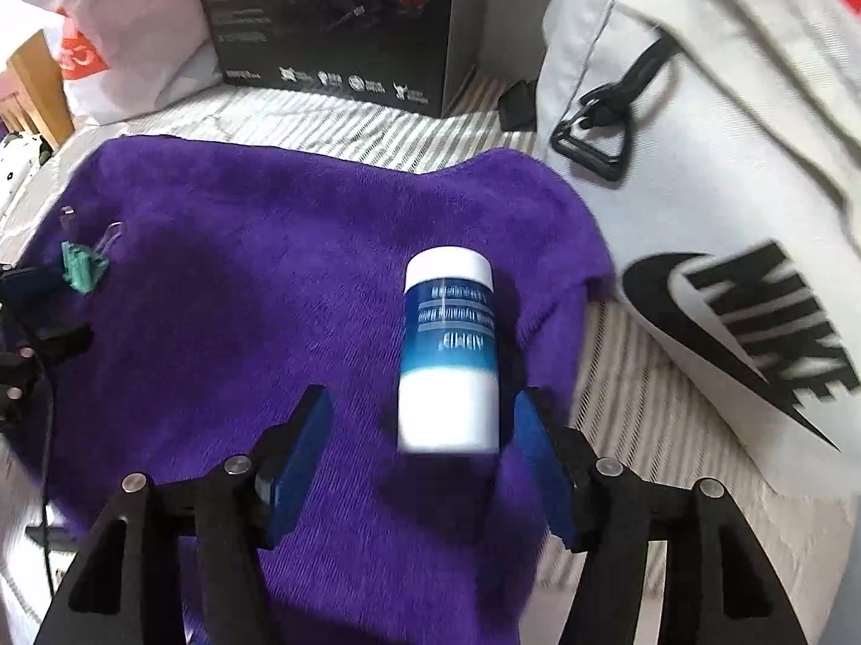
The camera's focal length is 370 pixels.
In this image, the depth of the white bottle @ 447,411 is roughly 112mm.
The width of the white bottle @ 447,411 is 32mm.
